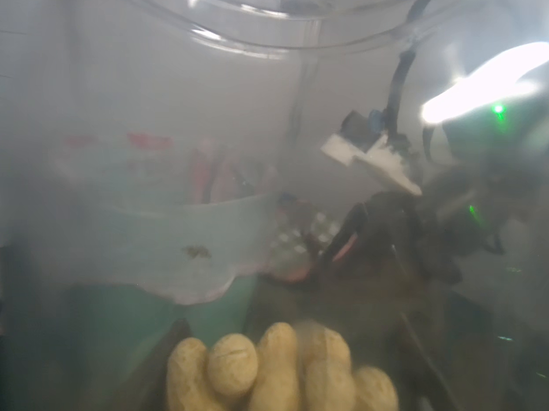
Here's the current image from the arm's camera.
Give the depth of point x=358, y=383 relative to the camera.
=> around 7.2 centimeters
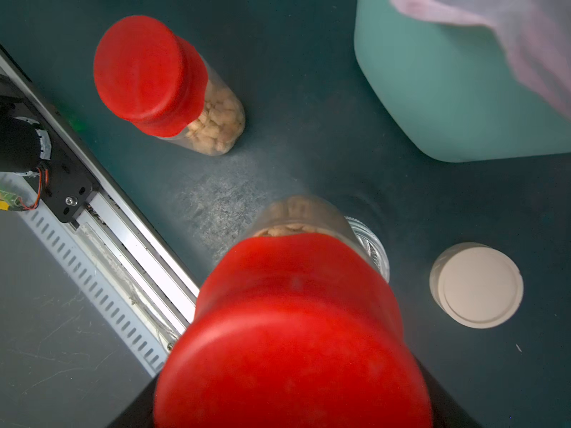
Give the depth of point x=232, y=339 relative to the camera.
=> around 5.1 centimeters
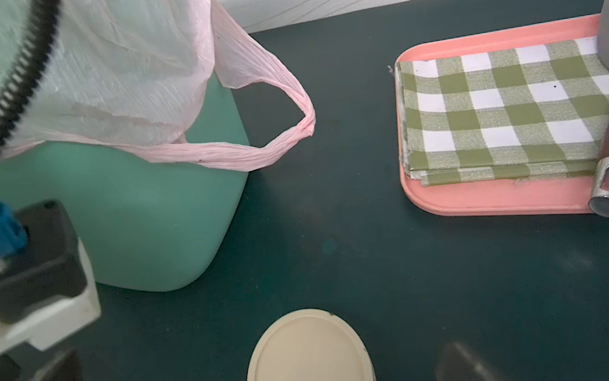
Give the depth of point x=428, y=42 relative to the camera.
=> around 42.2 centimeters
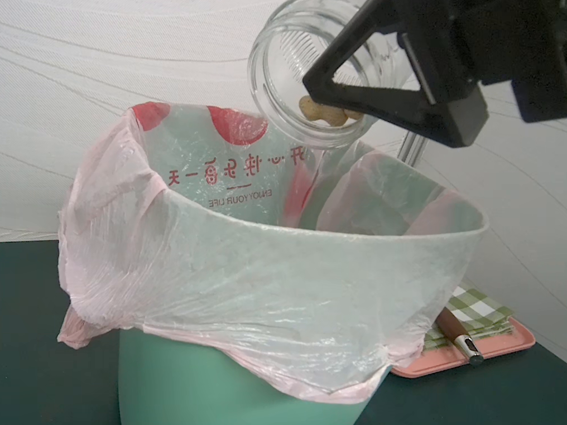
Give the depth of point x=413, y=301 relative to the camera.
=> around 21.4 centimeters
